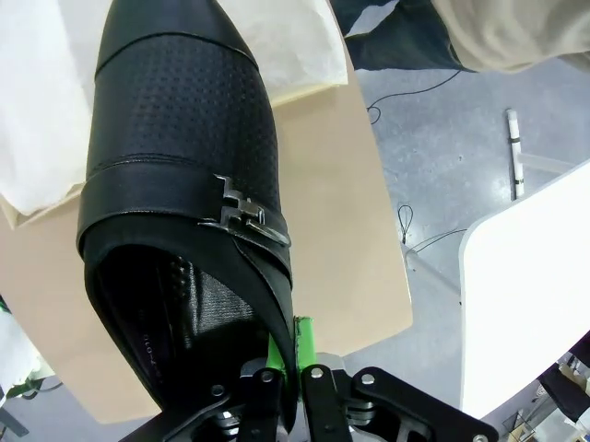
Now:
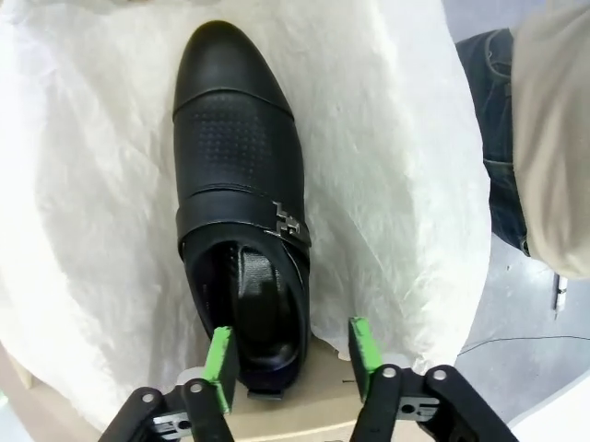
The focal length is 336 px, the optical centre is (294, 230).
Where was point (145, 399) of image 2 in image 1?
on the gripper
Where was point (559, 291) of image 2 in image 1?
[516, 182]
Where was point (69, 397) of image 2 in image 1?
[52, 205]
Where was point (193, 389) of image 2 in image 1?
on the gripper
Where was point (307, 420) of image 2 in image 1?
hidden
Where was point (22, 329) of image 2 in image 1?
[14, 160]
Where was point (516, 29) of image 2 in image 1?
out of view
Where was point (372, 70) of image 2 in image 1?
out of view
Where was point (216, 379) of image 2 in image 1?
on the gripper
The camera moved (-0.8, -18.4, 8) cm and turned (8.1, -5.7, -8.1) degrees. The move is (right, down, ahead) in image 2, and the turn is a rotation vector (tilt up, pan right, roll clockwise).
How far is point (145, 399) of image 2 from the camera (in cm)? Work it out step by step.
Match in image 1: it moves with the camera, so can't triangulate
Estimated depth: about 8.8 cm
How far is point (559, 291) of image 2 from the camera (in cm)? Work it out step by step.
Match in image 1: (516, 182)
Lens distortion: too large to triangulate
Estimated depth: about 129.3 cm
